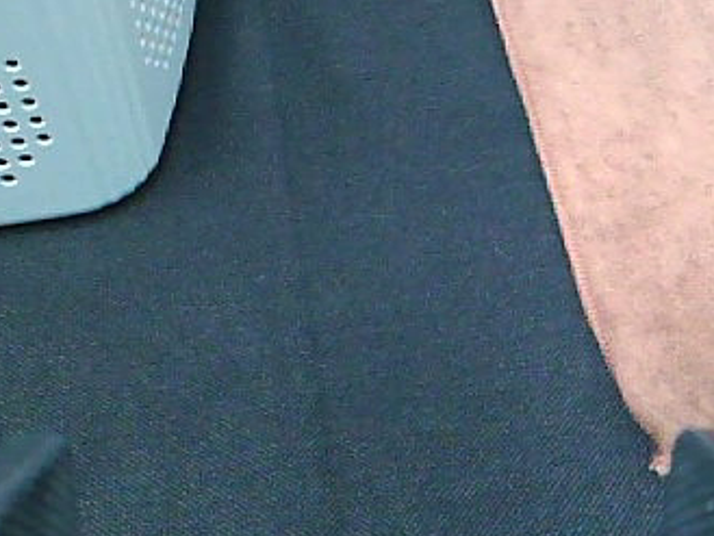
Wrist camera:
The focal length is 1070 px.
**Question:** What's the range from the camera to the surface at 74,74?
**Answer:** about 41.6 centimeters

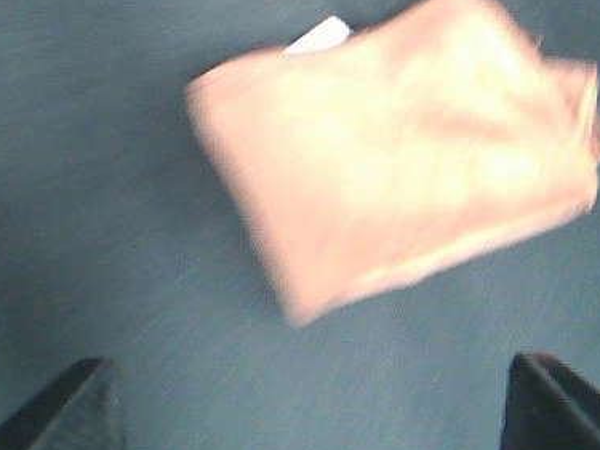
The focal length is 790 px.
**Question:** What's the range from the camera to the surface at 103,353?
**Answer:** about 36.3 centimeters

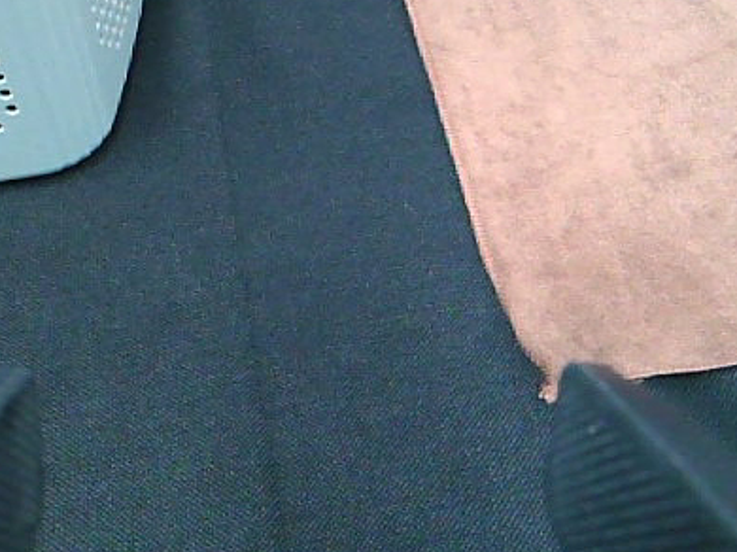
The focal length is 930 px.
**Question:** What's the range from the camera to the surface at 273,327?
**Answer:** about 41.6 centimeters

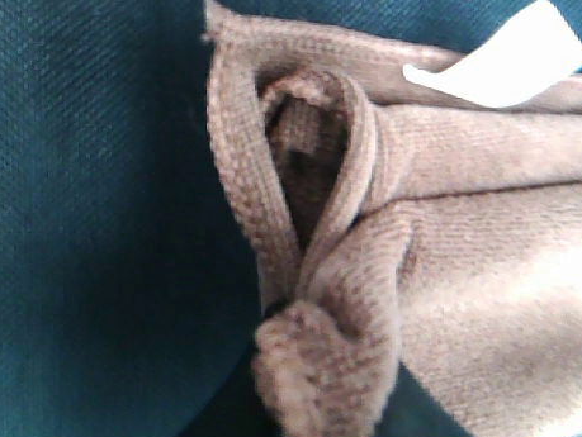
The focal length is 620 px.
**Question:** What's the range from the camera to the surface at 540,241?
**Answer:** about 16.4 centimeters

